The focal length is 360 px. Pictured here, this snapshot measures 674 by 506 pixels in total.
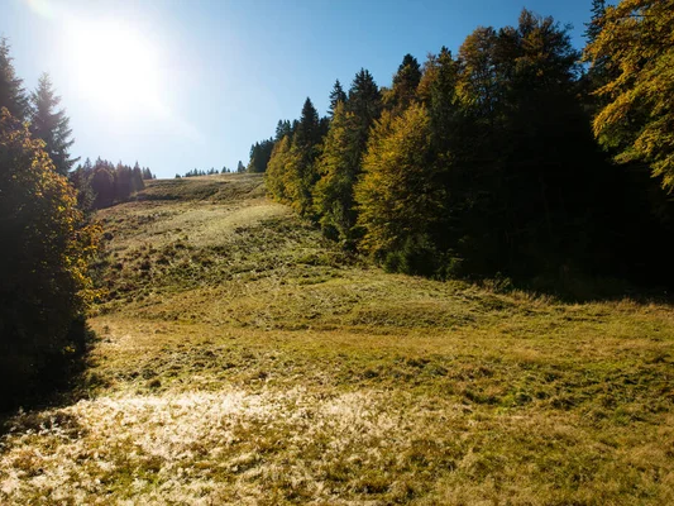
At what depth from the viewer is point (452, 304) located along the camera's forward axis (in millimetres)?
24219

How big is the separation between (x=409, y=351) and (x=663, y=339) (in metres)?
11.0

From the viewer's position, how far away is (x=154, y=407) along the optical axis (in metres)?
11.6

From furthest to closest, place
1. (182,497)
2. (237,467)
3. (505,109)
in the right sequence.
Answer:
(505,109), (237,467), (182,497)

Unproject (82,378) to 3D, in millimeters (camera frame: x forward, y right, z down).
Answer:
(15972, -11270, 5573)

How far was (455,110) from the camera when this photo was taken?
34.9 m

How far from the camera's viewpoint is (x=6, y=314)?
1372cm

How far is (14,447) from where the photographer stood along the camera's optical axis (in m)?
8.43

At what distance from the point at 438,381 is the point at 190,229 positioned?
173 feet

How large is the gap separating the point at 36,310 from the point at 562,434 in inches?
722

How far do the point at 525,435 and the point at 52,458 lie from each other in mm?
10788

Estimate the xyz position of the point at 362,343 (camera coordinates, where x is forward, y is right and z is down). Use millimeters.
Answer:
(18613, 1301, 4659)

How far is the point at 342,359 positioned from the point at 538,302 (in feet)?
50.4

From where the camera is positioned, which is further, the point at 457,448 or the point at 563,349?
the point at 563,349

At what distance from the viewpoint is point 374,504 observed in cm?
619

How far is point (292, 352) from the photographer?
57.7 ft

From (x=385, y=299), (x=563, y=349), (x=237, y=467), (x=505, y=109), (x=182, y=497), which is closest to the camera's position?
(x=182, y=497)

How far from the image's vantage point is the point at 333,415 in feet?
34.5

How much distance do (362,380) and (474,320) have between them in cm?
1052

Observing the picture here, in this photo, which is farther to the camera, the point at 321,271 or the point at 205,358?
the point at 321,271

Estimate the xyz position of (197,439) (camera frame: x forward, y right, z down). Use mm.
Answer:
(8924, -3445, 4614)

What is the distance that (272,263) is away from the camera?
40.1 meters

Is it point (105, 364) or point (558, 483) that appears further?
point (105, 364)
